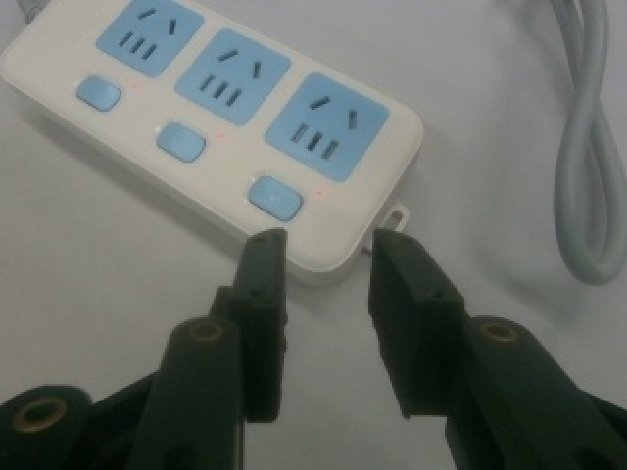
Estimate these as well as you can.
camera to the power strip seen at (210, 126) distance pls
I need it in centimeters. 15.5
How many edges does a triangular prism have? Nine edges
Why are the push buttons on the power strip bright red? They aren't red; they're light blue.
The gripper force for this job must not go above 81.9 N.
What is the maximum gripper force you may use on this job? The maximum gripper force is 81.9 N.
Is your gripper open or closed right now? It is open.
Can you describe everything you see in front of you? A white power strip with three light blue socket panels and three matching buttons lies on a plain pale surface. A looped grey cable is at the right. The dark fingers of my gripper reach in from the bottom, with a gap between them.
